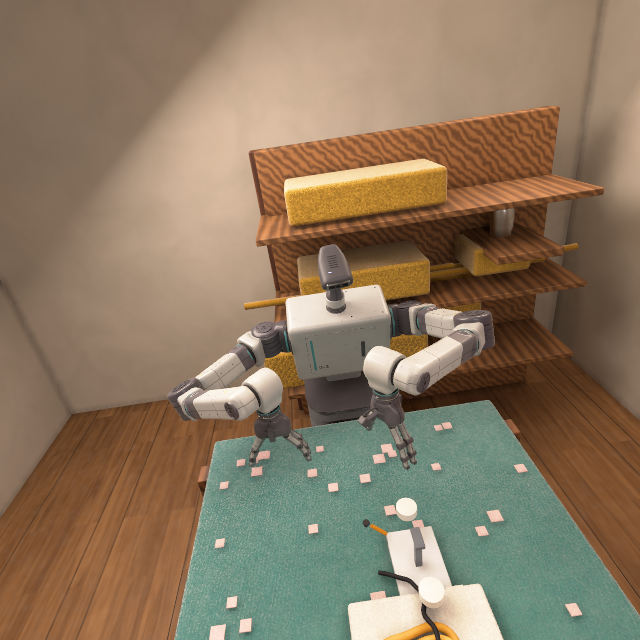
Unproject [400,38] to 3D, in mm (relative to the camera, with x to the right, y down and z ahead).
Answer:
(414, -1449, 2121)

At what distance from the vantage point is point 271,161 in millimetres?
1964

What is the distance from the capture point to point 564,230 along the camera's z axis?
2674 millimetres

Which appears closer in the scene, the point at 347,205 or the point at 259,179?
the point at 347,205

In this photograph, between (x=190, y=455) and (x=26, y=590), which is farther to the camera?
(x=190, y=455)

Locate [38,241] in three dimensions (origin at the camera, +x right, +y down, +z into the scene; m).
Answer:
(-1.677, -0.468, 2.455)

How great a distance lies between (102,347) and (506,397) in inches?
105.73

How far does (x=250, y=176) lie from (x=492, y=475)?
6.432ft

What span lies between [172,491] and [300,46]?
246.2cm

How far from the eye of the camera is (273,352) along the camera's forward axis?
1433 mm

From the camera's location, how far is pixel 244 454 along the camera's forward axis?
1.390 meters

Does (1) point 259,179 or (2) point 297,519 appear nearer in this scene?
(2) point 297,519

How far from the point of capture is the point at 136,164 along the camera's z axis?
2.301 m

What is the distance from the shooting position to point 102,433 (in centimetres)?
280.5

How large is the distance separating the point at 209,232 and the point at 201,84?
784 millimetres

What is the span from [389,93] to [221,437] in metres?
2.246

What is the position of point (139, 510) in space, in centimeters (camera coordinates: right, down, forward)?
(-96.4, 101.8, 220.2)

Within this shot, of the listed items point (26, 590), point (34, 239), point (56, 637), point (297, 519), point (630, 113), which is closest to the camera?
point (297, 519)

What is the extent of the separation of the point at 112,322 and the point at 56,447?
0.912m

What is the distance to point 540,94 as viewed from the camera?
229.2 cm

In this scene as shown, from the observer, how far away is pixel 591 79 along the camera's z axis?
226.9cm

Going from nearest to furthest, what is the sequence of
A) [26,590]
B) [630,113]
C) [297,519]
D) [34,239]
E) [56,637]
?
[297,519], [56,637], [26,590], [630,113], [34,239]

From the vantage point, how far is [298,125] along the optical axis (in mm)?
2272
